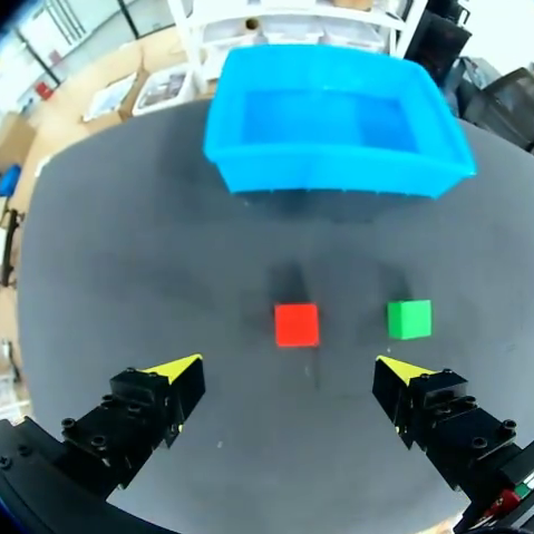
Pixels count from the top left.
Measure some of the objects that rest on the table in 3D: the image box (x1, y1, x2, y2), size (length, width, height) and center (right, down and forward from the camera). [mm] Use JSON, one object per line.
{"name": "green cube", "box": [387, 300, 431, 340], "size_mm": [32, 31, 28], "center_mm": [121, 45, 173]}

